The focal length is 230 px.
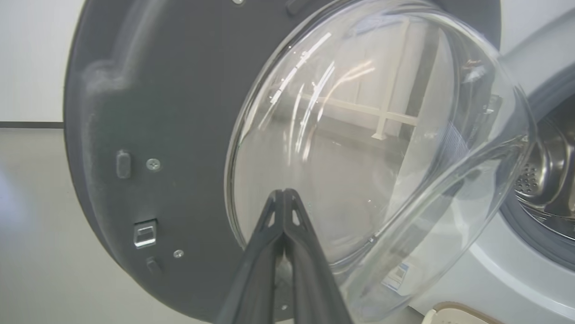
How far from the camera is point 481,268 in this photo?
1.378ft

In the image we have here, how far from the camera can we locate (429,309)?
484 millimetres

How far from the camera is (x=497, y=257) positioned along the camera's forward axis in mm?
400

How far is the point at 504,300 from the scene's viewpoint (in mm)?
413

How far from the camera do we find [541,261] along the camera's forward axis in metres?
0.367

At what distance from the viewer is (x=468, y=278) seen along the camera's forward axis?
1.445ft

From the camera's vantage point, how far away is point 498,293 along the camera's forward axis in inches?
16.36

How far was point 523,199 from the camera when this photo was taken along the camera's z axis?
37.1 centimetres

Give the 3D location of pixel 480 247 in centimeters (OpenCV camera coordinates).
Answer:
(35.0, 15.6, 41.3)

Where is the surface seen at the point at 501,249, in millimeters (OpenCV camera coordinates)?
(376, 154, 395)

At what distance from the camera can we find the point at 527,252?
1.229 ft
